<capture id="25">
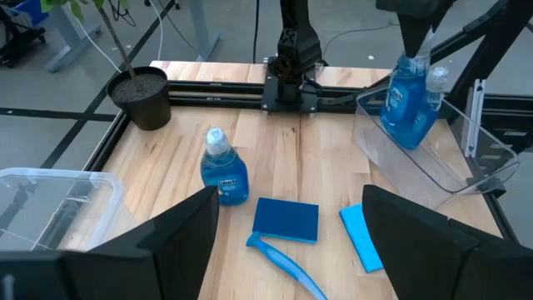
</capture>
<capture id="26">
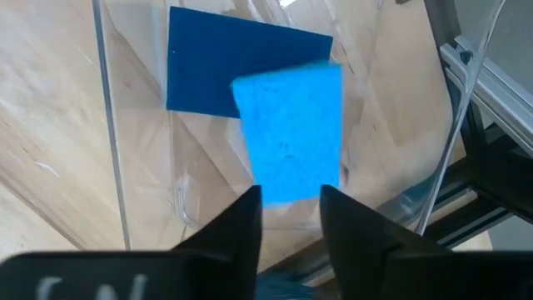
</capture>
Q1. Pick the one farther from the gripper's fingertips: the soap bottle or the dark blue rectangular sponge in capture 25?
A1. The soap bottle

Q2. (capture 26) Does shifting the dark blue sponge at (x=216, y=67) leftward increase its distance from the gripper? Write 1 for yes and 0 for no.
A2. 1

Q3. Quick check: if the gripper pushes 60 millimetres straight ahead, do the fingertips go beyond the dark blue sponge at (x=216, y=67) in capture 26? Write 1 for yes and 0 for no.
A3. 0

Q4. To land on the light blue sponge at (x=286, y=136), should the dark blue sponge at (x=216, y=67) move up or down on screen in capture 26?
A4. Down

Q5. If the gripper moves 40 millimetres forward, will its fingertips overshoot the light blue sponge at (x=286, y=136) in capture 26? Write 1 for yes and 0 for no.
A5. 0

